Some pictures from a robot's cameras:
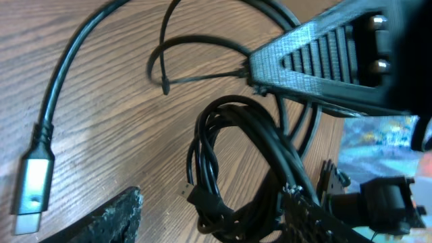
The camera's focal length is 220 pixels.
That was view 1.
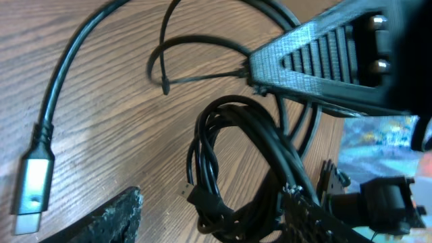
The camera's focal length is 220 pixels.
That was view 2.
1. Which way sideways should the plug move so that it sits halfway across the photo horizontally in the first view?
Right
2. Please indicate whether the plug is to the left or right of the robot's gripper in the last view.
Left
